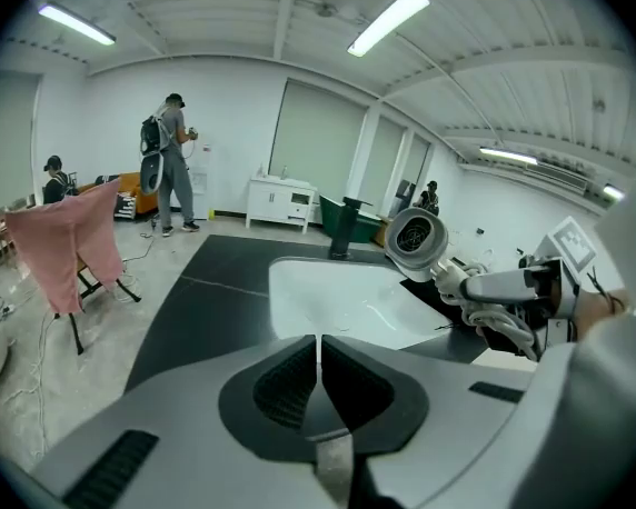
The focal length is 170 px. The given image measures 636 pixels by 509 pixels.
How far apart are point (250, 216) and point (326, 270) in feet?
7.703

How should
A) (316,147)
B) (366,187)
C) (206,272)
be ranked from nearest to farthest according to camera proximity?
(206,272) < (316,147) < (366,187)

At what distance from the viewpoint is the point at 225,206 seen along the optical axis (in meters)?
2.697

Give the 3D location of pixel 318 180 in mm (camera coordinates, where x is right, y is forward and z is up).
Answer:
(11, 3092, 1432)

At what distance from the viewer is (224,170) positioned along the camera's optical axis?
2437 mm

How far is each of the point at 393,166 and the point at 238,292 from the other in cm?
406.3

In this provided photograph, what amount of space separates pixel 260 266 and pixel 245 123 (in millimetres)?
3030

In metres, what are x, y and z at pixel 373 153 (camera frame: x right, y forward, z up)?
(1.131, 3.062, 2.070)

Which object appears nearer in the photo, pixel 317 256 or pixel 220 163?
pixel 317 256

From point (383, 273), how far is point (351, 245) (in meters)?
2.455

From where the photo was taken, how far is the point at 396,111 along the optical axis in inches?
103.28

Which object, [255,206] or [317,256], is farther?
[255,206]

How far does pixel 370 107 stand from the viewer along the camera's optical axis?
2.519 m

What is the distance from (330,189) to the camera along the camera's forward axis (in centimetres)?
323.1

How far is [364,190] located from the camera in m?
3.393

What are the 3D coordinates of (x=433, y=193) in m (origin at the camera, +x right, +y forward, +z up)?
(2.338, 2.924, 1.230)

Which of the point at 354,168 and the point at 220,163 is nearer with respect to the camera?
the point at 220,163

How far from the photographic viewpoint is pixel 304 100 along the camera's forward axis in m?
2.325

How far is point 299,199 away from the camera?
8.480 ft

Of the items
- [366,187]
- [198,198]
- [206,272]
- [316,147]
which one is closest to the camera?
[206,272]

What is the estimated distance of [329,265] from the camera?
0.479 m

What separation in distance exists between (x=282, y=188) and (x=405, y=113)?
2999 millimetres

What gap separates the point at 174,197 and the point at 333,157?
296.5 centimetres
